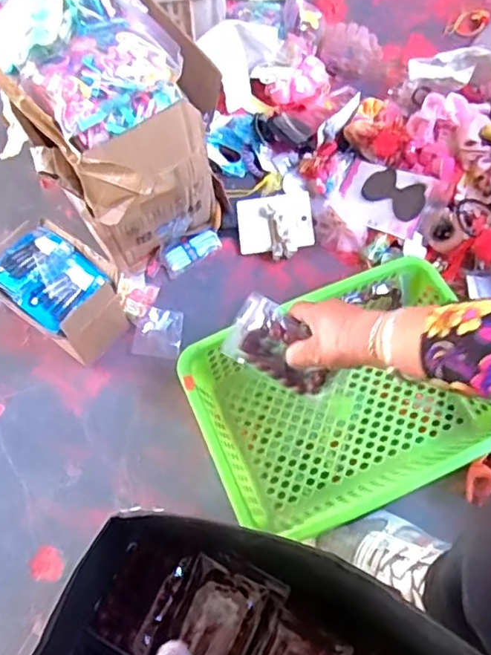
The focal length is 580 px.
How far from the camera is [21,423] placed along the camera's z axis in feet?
2.311

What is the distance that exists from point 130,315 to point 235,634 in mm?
378

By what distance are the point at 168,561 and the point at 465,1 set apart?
1.029 m

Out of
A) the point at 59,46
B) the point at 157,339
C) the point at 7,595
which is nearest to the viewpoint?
the point at 59,46

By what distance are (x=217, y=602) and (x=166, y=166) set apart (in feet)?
1.466

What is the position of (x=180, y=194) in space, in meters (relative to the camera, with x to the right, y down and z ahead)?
(-0.077, -0.158, 0.682)

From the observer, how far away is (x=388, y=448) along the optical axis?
27.05 inches

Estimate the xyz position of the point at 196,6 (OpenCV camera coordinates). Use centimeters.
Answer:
(-7.7, -50.5, 89.8)

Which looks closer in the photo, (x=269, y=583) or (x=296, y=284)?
(x=269, y=583)

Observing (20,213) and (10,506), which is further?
(20,213)

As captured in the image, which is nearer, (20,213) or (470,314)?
(470,314)

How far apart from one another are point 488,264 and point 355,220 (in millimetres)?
179

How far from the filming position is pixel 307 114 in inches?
34.01

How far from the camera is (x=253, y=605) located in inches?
22.62

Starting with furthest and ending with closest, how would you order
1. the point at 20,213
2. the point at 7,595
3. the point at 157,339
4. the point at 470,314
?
1. the point at 20,213
2. the point at 157,339
3. the point at 7,595
4. the point at 470,314

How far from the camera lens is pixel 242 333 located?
59.5cm

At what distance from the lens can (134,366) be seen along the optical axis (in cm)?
72.8

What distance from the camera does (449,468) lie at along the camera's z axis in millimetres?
623

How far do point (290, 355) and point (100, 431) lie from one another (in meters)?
0.275

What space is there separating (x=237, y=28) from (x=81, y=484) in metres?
0.685

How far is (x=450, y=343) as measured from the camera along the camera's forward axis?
0.430 meters

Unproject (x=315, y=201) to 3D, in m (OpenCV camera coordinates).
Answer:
(0.099, -0.179, 0.827)

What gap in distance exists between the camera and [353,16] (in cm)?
102.4
